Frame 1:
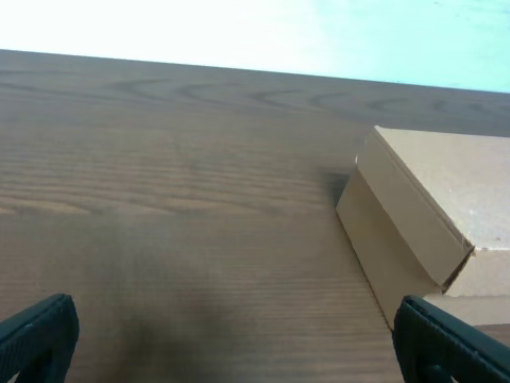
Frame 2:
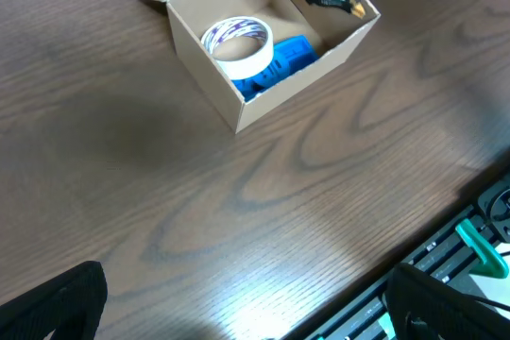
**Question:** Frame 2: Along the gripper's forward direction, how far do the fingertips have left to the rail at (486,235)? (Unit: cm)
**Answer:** Roughly 23.7 cm

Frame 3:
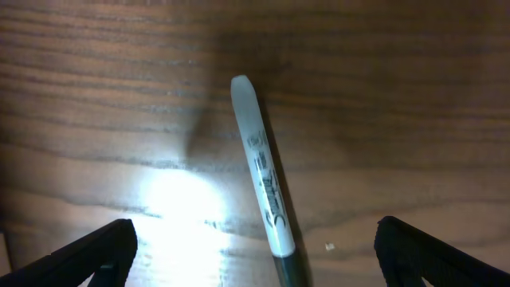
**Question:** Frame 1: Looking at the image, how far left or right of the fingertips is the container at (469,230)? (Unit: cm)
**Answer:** Right 14.2 cm

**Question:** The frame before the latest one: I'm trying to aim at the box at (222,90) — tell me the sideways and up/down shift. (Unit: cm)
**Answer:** Left 2.4 cm, then up 0.5 cm

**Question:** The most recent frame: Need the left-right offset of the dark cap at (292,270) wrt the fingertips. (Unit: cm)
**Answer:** Right 2.1 cm

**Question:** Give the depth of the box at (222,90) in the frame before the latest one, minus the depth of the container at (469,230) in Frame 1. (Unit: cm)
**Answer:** 12.6 cm

